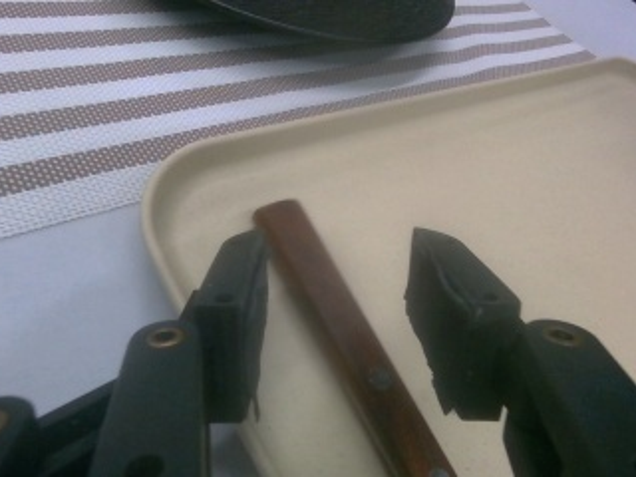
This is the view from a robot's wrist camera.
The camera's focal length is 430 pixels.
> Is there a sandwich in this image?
nope
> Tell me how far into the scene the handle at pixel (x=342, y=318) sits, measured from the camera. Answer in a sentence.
The distance from the camera to the handle at pixel (x=342, y=318) comes out to 4.8 in.
